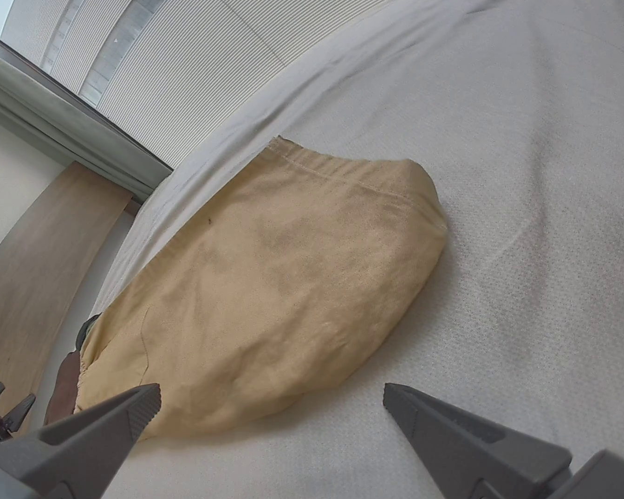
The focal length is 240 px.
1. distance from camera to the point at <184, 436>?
About 13.5 centimetres.
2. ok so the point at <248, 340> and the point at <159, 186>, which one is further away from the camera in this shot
The point at <159, 186>.
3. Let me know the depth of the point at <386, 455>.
About 7.7 centimetres.
